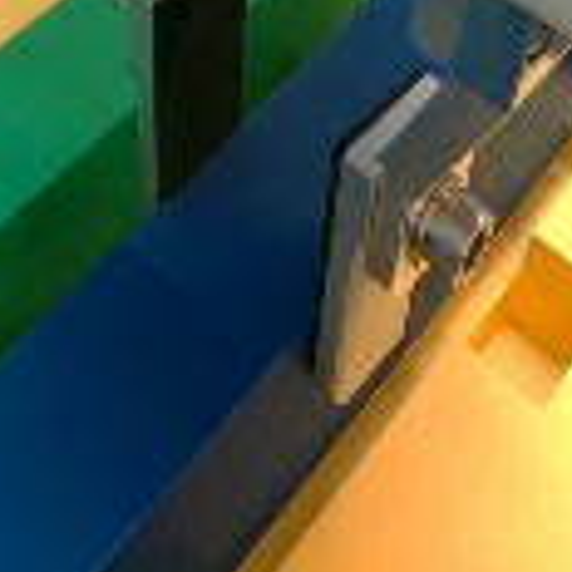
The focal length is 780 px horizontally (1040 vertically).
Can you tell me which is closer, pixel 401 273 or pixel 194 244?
pixel 401 273

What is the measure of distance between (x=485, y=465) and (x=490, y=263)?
0.165 feet

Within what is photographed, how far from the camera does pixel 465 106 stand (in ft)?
0.381

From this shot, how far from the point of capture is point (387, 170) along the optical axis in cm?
11.0

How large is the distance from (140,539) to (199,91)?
6.2 cm

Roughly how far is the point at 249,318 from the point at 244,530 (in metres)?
0.034

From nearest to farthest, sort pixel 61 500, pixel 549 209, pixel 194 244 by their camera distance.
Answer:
pixel 61 500, pixel 194 244, pixel 549 209

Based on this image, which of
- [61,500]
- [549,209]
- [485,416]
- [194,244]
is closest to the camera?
[61,500]

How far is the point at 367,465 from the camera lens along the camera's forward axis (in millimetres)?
163

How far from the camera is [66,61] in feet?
0.605

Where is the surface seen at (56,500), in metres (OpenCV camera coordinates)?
(-0.034, 0.024, 0.111)

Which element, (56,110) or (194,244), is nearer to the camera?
(194,244)

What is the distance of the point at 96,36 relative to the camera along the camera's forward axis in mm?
189

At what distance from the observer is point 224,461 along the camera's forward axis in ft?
0.410

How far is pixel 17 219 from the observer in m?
0.162

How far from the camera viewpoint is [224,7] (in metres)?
0.138

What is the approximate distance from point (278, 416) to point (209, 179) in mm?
37

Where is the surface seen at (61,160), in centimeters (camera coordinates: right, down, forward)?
(-4.9, -2.0, 16.8)

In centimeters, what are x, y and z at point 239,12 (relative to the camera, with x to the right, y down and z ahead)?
(-0.9, -3.6, 14.1)

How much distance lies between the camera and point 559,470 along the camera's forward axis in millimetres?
164

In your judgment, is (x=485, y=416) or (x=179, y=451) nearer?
(x=179, y=451)

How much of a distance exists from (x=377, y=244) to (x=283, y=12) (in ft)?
0.354
